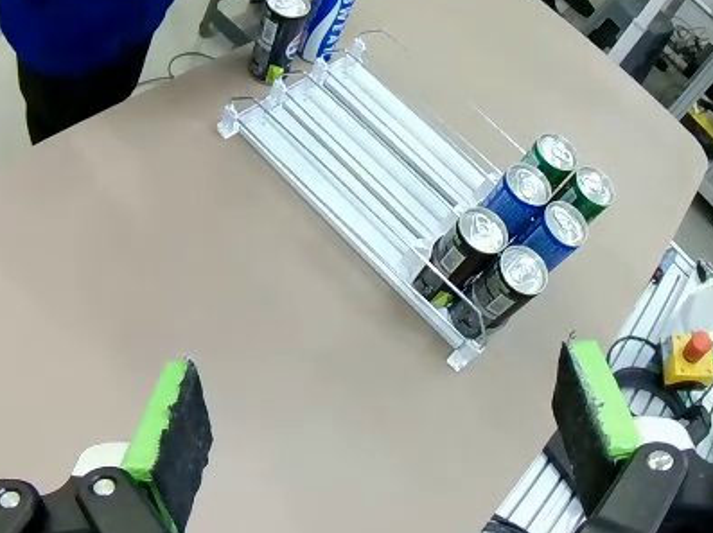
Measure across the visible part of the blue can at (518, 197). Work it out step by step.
Actual size ~ 5.0 cm
Edges: (499, 183), (539, 213)
Size in the image = sqrt((539 - 499)**2 + (213 - 183)**2) = 50 px
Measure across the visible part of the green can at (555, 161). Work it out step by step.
Actual size ~ 5.2 cm
Edges: (535, 141), (569, 175)
Size in the image = sqrt((569 - 535)**2 + (175 - 141)**2) = 48 px
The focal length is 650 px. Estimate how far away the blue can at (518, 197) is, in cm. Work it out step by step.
Depth = focal length * actual size / size in the image = 650 * 5.0 / 50 = 65.0 cm
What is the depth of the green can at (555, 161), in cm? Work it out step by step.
Depth = focal length * actual size / size in the image = 650 * 5.2 / 48 = 70.4 cm
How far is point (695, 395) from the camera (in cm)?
86.5
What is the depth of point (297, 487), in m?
0.54
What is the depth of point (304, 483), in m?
0.54
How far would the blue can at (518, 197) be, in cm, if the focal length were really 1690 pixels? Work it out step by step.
Depth = focal length * actual size / size in the image = 1690 * 5.0 / 50 = 169.0 cm
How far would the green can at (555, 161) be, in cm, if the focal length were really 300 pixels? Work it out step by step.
Depth = focal length * actual size / size in the image = 300 * 5.2 / 48 = 32.5 cm
